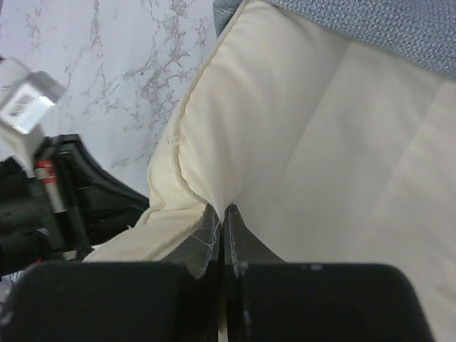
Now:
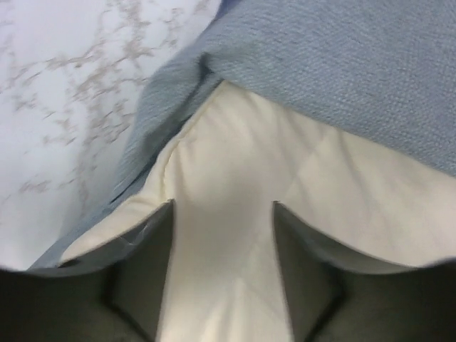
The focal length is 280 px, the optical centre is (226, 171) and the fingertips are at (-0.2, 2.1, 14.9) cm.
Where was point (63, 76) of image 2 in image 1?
[133, 83]
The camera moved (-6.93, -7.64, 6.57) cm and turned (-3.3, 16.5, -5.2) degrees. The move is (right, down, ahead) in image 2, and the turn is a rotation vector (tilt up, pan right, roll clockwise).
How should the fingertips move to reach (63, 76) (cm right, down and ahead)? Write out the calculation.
Match in image 1: (133, 83)
Lens distortion: small
Corrected for the turn = (133, 83) rotated by (3.3, -16.5, 5.2) degrees = (39, 36)
Disparity in y = 36 − 76 = -40 px
Pixels from centre = 36 − 171 = -135 px
Depth = (focal length × move down − pixels from centre × move ahead) ÷ disparity = (280 × (-7.64) − (-135) × 6.57) ÷ (-40) = (-2139.2 − (-886.95)) ÷ (-40) = -1252.25 ÷ (-40) = 31.3 cm
Right of the camera ≈ -18.5 cm
Down from the camera ≈ -10.8 cm
From the fingertips = (right, down, depth) − fingertips = (-18.5, -10.8, 31.3) − (-0.2, 2.1, 14.9) = (-18.3, -12.9, 16.4) cm
Between the fingers? no
